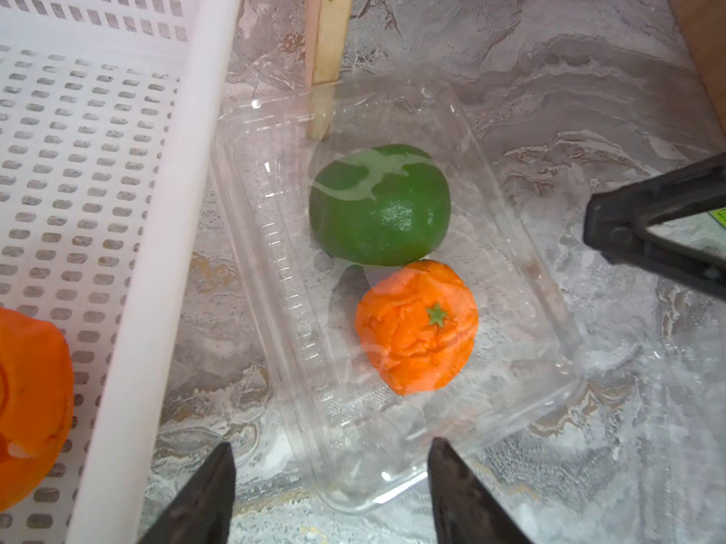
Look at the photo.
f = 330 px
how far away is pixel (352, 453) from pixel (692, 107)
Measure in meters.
0.420 m.
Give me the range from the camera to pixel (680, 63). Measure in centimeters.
35.0 cm.
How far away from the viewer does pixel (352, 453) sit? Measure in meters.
0.179 m.
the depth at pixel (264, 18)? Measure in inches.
9.8 in.
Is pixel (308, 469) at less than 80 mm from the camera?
No.
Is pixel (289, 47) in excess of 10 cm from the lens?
Yes.
